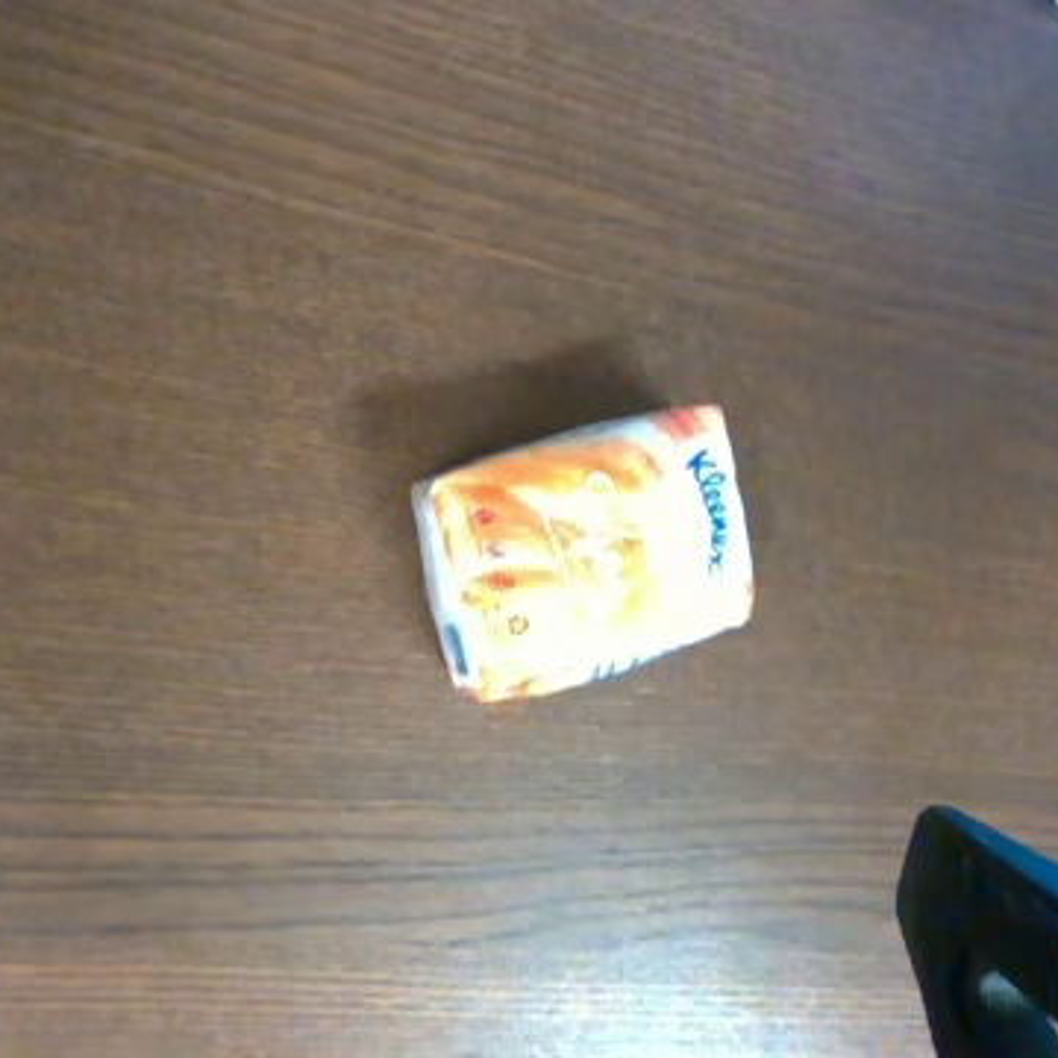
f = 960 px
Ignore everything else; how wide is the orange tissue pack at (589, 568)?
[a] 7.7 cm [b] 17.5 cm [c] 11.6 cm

[a] 7.7 cm

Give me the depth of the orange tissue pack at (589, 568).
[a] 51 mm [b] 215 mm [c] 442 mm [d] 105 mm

[b] 215 mm

